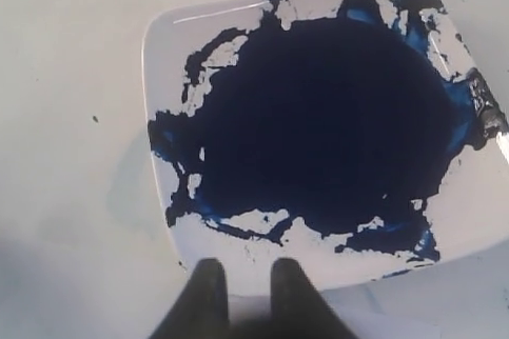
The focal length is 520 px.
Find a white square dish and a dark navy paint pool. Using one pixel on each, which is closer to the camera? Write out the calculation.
White square dish: pixel (497, 205), depth: about 32.7 cm
Dark navy paint pool: pixel (324, 133), depth: about 37.3 cm
Depths: 32.7 < 37.3
Closer: white square dish
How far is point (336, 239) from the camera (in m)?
0.333
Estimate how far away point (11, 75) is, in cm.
41.6
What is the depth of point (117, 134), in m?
0.387
